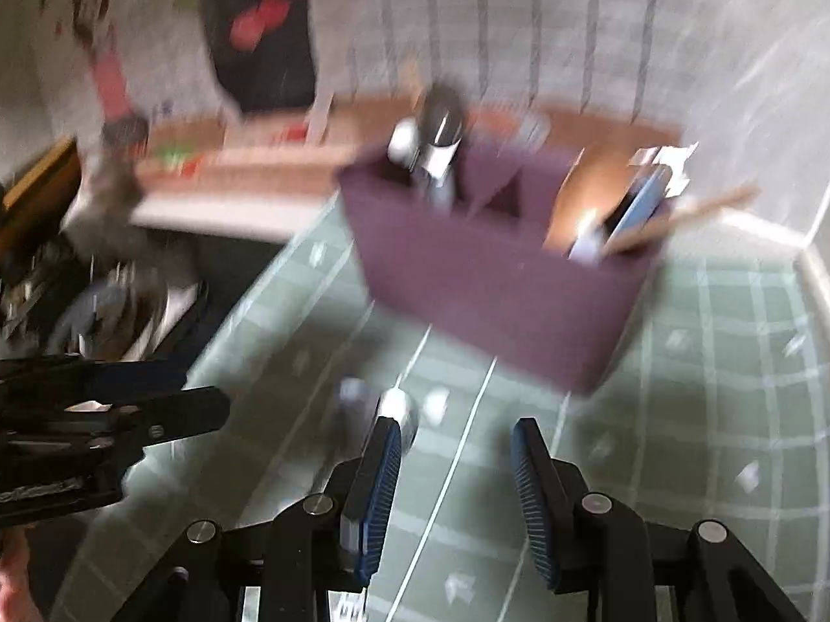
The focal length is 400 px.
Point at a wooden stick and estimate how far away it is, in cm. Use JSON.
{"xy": [657, 226], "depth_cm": 14.5}
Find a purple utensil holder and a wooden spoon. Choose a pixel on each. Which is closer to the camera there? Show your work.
Purple utensil holder: pixel (474, 270), depth ≈ 20.3 cm
Wooden spoon: pixel (595, 185), depth ≈ 18.1 cm
Depths: 18.1 < 20.3
Closer: wooden spoon
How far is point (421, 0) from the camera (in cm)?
23.3
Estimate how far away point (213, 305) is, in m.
0.298
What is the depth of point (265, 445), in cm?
21.6
